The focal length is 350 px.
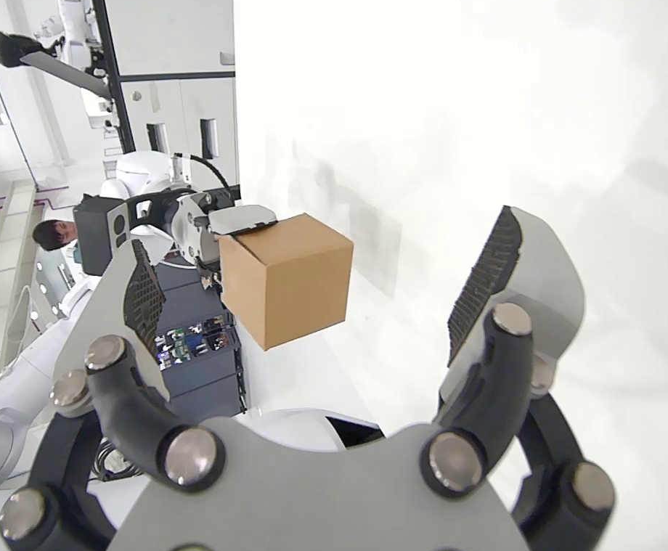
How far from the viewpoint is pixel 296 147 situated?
0.45m

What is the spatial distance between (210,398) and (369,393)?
15.420 ft

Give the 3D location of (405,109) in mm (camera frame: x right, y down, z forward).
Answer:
(56, -133, 263)

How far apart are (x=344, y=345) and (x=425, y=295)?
0.20 metres

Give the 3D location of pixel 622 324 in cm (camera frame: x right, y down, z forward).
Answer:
(14.9, 2.7, 17.8)

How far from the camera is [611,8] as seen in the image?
130 mm

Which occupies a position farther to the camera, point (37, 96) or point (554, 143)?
point (37, 96)

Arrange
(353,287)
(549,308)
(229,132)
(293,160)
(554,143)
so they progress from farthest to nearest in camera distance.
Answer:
(229,132)
(293,160)
(353,287)
(554,143)
(549,308)

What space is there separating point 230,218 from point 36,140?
23.219 ft

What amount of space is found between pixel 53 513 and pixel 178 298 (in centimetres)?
554.0

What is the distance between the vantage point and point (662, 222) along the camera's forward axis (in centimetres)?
14.7

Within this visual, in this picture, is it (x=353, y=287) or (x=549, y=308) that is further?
(x=353, y=287)

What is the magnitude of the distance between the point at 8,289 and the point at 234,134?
6.15 metres

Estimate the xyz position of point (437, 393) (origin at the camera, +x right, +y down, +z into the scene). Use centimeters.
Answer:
(9.5, 11.0, 34.1)

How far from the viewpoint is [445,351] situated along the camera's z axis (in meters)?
0.31

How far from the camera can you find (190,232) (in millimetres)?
357

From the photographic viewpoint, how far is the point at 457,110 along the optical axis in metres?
0.22

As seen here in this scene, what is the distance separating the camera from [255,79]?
51.4cm

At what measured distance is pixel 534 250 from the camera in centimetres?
8.5

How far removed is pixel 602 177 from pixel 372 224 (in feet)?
0.70

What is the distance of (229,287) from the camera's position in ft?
1.04

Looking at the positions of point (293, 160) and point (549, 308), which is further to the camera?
point (293, 160)

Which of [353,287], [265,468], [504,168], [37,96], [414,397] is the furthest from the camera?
[37,96]
